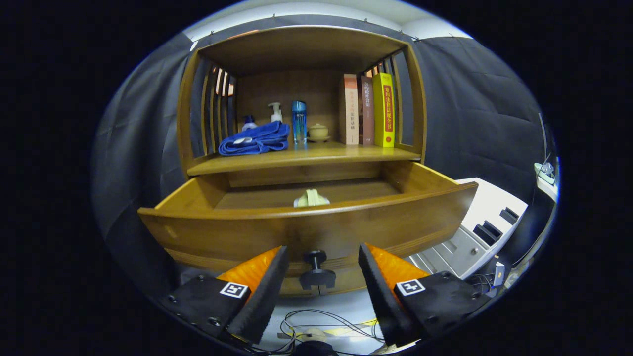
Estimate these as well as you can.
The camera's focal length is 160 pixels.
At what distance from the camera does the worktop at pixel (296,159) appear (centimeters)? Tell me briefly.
Depth: 29.8 cm.
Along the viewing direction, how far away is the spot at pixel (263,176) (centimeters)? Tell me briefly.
The spot at pixel (263,176) sits about 47.1 cm away.
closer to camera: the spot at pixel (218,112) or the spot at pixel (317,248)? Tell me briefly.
The spot at pixel (317,248) is in front.
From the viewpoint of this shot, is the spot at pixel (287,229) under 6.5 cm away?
no
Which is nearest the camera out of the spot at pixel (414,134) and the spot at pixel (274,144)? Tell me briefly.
The nearer one is the spot at pixel (414,134).
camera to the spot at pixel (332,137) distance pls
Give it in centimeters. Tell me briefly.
Roughly 62.9 cm.
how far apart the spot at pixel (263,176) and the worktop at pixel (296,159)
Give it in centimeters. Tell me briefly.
Roughly 21.6 cm in a straight line.
